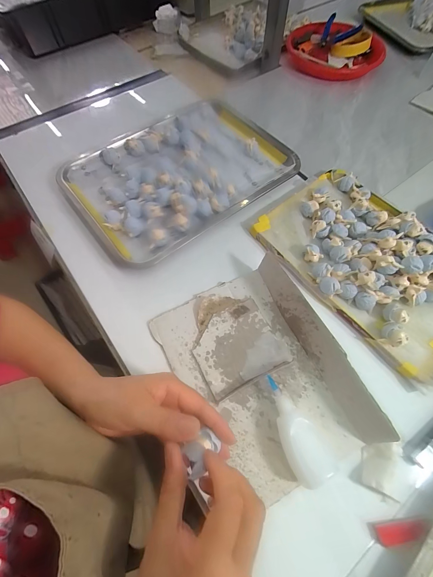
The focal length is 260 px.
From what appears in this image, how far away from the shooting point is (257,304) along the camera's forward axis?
343mm

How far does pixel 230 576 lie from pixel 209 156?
1.649ft

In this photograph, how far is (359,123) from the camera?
0.54 meters

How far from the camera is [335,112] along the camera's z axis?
0.54 metres

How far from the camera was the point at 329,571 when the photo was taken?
0.24m

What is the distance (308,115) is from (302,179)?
205 mm

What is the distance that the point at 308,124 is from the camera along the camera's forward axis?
53.1 cm

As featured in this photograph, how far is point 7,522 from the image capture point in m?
0.17

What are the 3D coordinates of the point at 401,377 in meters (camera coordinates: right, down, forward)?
(0.220, 0.106, 0.308)

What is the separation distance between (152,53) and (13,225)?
120.8cm

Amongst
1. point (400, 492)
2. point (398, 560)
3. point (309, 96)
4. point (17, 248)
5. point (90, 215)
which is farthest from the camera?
point (17, 248)

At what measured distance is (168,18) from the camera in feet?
2.18

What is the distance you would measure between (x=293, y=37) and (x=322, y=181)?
0.49 m

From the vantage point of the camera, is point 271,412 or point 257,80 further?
point 257,80

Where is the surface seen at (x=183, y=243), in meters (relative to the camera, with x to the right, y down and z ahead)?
(-0.047, -0.065, 0.371)

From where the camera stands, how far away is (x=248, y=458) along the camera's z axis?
0.890 feet

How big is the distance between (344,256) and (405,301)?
0.10 m

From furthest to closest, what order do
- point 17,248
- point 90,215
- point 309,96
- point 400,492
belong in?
point 17,248, point 309,96, point 90,215, point 400,492

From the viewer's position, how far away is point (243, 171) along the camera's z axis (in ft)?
1.49

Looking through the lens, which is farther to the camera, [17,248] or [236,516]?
[17,248]

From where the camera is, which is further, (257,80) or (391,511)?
(257,80)

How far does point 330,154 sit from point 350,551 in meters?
0.57

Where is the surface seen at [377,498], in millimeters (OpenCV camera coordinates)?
(163, 213, 262)
